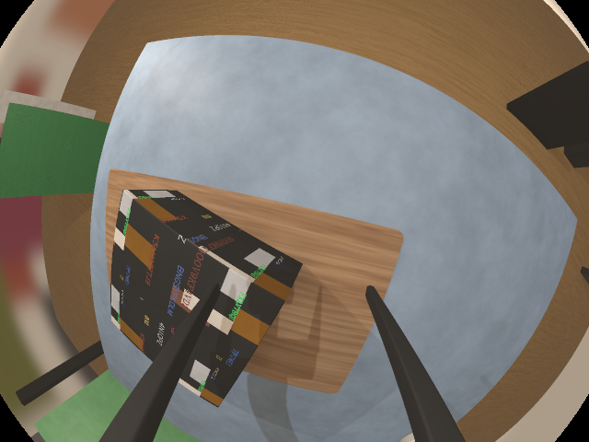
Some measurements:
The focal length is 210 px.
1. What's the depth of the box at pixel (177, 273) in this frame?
~5.8 in.
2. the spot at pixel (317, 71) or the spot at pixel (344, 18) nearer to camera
The spot at pixel (317, 71).
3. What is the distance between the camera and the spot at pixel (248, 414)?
~10.4 in.
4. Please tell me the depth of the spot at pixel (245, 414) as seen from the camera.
~10.5 in.
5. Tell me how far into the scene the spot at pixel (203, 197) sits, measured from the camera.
~8.9 in.
